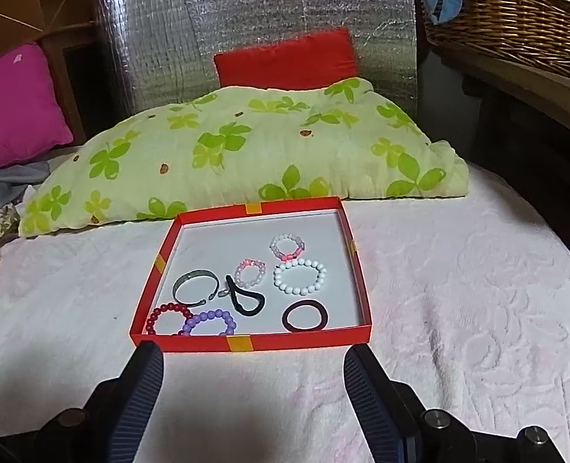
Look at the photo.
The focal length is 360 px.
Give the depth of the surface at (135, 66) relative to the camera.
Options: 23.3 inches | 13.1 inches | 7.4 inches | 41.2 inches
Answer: 41.2 inches
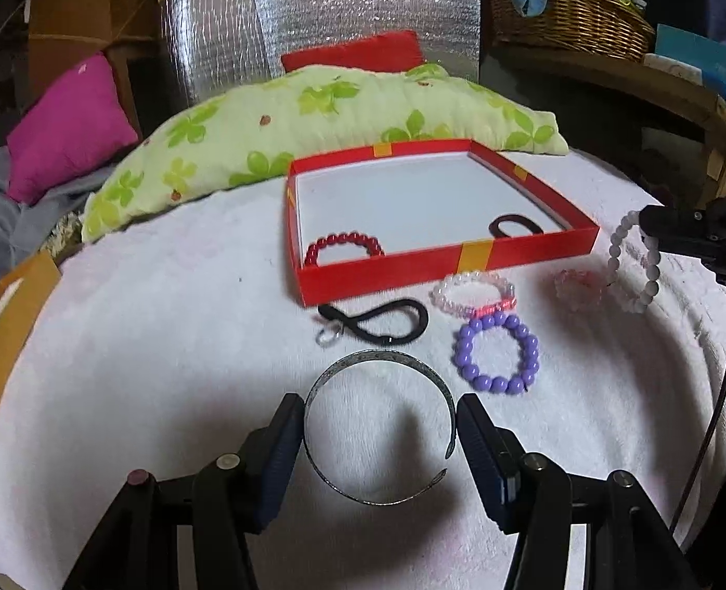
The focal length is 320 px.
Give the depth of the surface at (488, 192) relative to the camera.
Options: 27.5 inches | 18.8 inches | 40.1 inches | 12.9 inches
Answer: 12.9 inches
